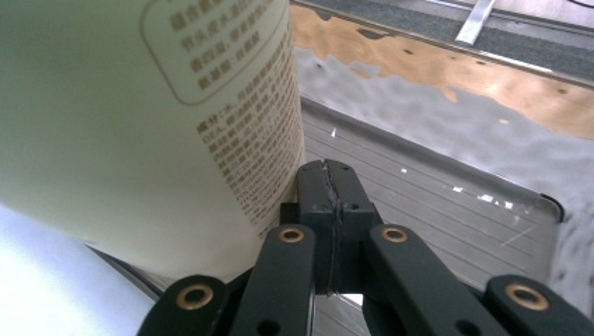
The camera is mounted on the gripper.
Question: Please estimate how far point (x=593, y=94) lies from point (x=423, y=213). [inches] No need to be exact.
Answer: 4 in

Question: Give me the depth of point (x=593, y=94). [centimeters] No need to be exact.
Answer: 13 cm

